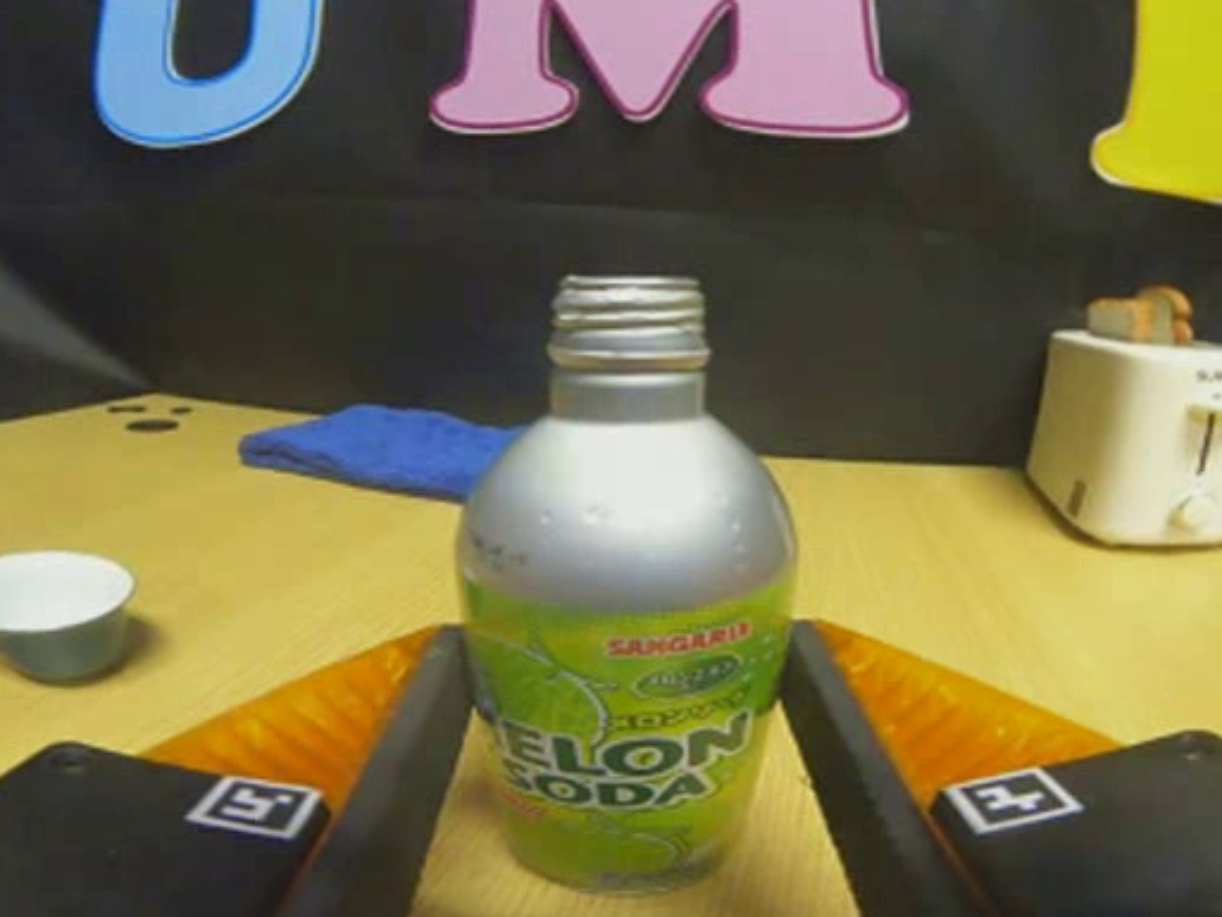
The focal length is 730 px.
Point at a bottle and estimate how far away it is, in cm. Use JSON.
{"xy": [622, 525], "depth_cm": 11.2}
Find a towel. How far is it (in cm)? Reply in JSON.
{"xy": [420, 453], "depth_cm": 55.0}
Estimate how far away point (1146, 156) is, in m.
0.452
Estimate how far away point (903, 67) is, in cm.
48.0
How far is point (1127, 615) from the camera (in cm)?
30.6
